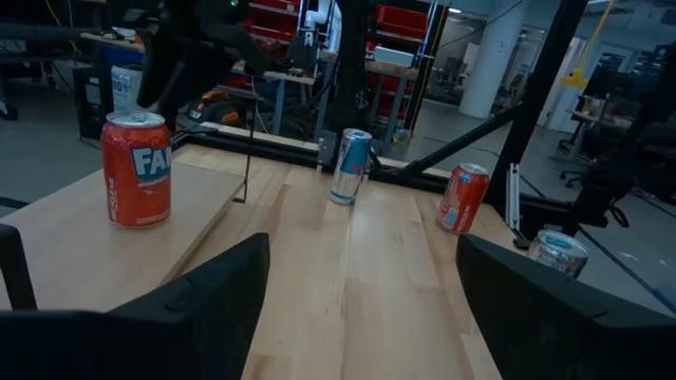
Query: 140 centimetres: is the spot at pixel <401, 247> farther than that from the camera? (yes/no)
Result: no
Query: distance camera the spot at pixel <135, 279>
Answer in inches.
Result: ~12.7 inches
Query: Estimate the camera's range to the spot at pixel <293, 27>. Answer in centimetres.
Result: ~339.7 centimetres
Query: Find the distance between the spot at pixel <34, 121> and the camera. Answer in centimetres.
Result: ~302.0 centimetres
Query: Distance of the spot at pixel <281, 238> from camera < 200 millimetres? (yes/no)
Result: no
